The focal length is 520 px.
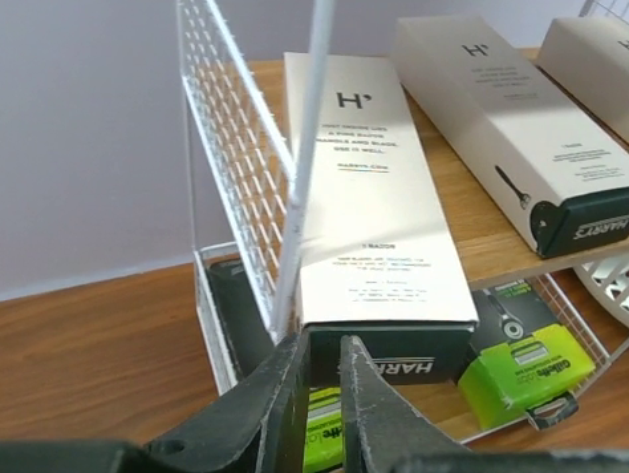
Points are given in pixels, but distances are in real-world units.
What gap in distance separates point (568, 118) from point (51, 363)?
0.42 meters

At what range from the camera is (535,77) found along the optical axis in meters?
0.27

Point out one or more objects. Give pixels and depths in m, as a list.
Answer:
- bench [40,351]: 0.438 m
- shelf [232,178]: 0.236 m

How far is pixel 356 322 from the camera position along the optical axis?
155 millimetres

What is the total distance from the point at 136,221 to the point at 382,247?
13.91 inches

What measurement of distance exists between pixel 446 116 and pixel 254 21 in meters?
0.20

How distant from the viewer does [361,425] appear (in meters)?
0.08

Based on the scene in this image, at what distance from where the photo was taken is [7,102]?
0.36 metres

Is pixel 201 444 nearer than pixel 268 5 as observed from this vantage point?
Yes

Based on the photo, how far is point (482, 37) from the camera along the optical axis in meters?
0.30

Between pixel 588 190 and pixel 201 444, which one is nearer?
pixel 201 444

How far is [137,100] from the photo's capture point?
0.41m

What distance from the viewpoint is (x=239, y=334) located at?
0.40 m

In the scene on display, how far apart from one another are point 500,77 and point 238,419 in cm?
24.3

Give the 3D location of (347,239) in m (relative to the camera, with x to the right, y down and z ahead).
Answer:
(0.011, 0.001, 0.176)

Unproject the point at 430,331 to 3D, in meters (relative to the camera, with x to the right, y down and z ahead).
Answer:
(0.036, 0.029, 0.157)

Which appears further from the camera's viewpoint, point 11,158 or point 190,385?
point 190,385

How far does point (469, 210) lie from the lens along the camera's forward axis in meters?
0.25
